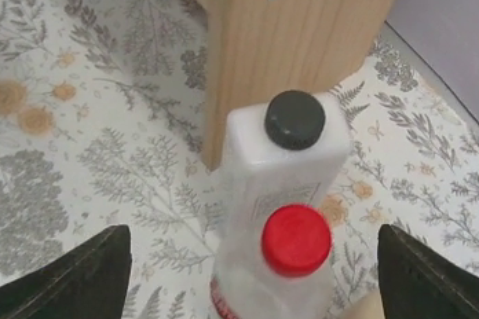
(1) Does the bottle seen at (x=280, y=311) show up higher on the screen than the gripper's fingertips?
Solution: no
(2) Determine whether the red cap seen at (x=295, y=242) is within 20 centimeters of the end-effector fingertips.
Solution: yes
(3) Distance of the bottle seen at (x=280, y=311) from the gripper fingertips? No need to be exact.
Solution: 15 centimeters
